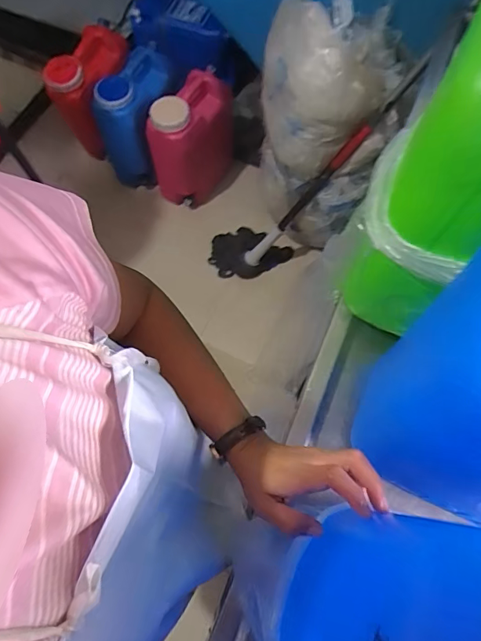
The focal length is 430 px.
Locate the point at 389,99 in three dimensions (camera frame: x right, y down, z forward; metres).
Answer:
(0.355, -0.526, 1.027)

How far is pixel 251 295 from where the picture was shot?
1.532 metres

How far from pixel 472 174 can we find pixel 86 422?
1.063 ft

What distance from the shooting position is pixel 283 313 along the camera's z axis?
146.5 centimetres

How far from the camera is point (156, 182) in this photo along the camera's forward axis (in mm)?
1564

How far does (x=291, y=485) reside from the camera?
37.0 centimetres

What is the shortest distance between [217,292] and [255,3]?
860 millimetres

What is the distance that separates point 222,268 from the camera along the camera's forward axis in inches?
60.43

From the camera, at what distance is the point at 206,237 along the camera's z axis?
62.54 inches

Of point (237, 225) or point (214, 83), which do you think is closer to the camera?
point (214, 83)

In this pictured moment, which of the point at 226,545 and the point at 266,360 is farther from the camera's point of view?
the point at 266,360

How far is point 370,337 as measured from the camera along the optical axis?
1.917 feet

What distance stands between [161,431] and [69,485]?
84 millimetres

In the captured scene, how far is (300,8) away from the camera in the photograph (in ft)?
3.047

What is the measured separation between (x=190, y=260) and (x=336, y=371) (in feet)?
3.581

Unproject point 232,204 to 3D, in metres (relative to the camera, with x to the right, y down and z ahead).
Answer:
(-0.031, -0.434, 1.613)

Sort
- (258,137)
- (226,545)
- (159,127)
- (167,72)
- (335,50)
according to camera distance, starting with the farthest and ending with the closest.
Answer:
(258,137) > (167,72) > (159,127) > (335,50) > (226,545)

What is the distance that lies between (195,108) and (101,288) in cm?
118.9

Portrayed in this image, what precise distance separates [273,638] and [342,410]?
24.4 centimetres

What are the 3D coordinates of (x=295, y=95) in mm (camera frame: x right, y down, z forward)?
(130, -533, 1024)

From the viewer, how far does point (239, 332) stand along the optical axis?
4.872ft

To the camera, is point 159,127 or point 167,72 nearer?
point 159,127

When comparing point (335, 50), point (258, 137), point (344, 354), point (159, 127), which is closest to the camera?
point (344, 354)
